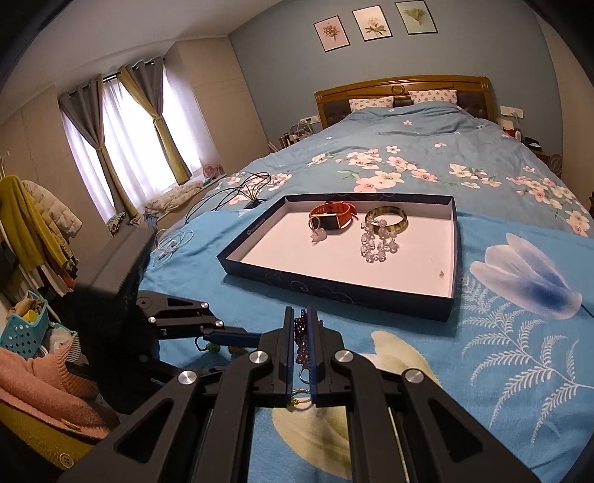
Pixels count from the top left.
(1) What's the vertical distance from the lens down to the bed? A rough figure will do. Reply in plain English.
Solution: It's 177 mm up.
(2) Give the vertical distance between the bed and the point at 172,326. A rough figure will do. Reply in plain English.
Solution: It's 63 mm up.
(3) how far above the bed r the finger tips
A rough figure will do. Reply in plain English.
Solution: The tips are 74 mm up.
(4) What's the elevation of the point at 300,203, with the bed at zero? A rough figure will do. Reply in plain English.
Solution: Its height is 15 mm.
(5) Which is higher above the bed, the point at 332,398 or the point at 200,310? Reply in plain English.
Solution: It's the point at 332,398.
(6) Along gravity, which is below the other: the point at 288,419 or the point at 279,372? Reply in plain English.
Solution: It's the point at 288,419.
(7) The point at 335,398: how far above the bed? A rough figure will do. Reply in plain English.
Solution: Its height is 99 mm.
